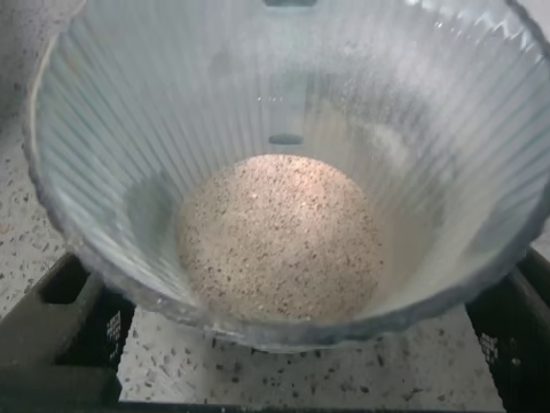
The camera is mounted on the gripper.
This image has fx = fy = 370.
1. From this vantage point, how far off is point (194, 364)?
0.140 meters
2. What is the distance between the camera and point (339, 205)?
0.161 meters
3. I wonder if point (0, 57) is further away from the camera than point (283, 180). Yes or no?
yes
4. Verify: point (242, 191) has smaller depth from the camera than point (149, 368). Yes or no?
no
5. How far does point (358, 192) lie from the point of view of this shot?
0.161 meters
